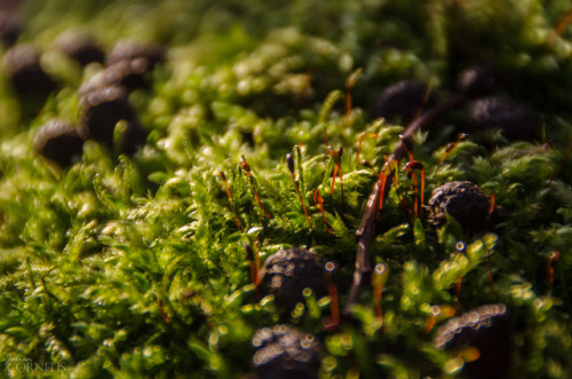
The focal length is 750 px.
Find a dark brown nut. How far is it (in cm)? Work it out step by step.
Pixel: (505, 117)
Endpoints: (469, 107), (539, 126)
Apparent size = sqrt((539 - 469)^2 + (126 - 107)^2) = 73 px
Real size ≈ 1.3 cm
Depth = focal length * real size / apparent size = 750 * 1.3 / 73 = 13.4 cm
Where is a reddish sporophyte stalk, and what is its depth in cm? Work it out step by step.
Pixel: (298, 190)
Endpoints: (287, 154), (314, 238)
Apparent size = sqrt((314 - 287)^2 + (238 - 154)^2) = 88 px
Real size ≈ 1.3 cm
Depth = focal length * real size / apparent size = 750 * 1.3 / 88 = 11.1 cm
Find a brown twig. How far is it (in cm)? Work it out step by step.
Pixel: (384, 190)
Endpoints: (343, 314), (455, 94)
Apparent size = sqrt((455 - 343)^2 + (314 - 94)^2) = 247 px
Real size ≈ 3.6 cm
Depth = focal length * real size / apparent size = 750 * 3.6 / 247 = 10.9 cm
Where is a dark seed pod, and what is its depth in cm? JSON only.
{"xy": [460, 206], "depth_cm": 11.0}
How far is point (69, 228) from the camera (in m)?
0.129
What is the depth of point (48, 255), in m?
0.122
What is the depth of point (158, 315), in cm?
10.7
